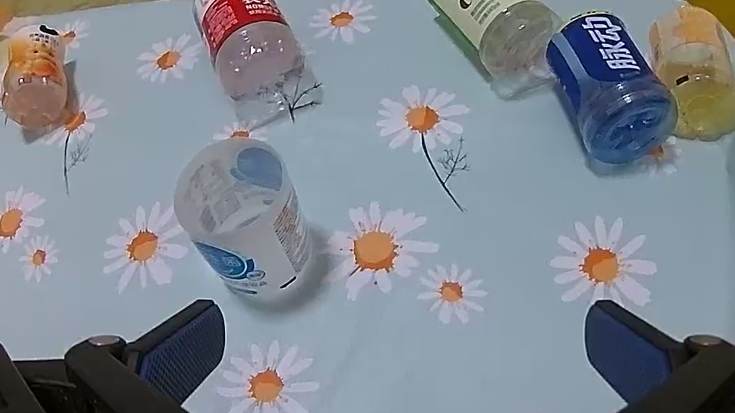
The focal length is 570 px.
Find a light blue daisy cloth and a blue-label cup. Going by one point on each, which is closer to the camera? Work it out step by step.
Light blue daisy cloth: pixel (469, 237), depth ≈ 32.7 cm
Blue-label cup: pixel (233, 200), depth ≈ 28.3 cm
Compare the depths: 28.3 < 32.7
Closer to the camera: blue-label cup
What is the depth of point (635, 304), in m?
0.292
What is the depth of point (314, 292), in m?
0.311
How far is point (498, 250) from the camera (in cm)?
32.0
